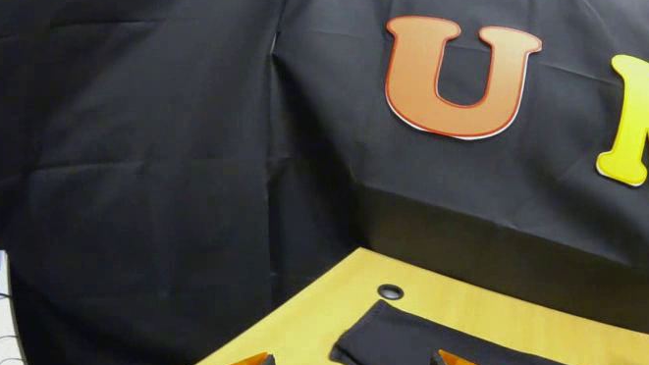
Q: Distance from camera: which is greater, pixel x=297, y=331 or pixel x=225, y=362?
A: Pixel x=297, y=331
Q: What's the distance to pixel x=361, y=306 from the camera position?
A: Around 53.8 centimetres
Q: Find the distance between pixel x=329, y=77 and the camera.
A: Around 68.7 centimetres
Q: Let me know the depth of pixel x=617, y=276.
A: Around 39.7 centimetres
Q: Please report the distance between the lens and pixel x=343, y=92.
A: Around 68.0 centimetres
Q: what is distance of pixel x=423, y=193 to the camera
A: Around 61.6 centimetres
